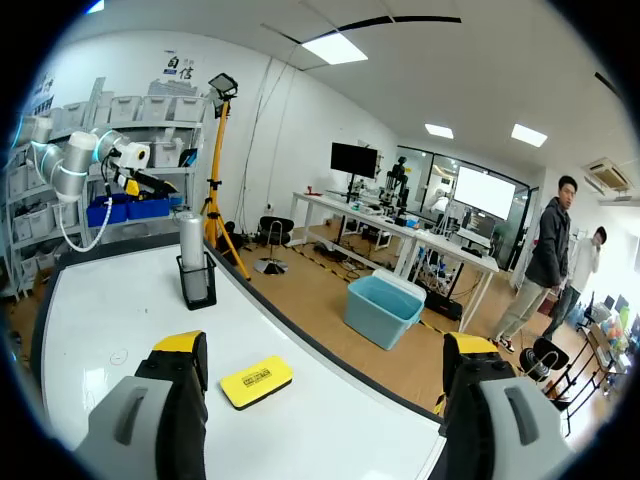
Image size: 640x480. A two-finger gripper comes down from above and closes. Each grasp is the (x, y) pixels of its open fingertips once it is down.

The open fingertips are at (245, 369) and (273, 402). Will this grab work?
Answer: Yes

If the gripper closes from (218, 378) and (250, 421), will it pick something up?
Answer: No

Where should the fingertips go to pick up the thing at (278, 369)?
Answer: [[246, 365], [279, 403]]

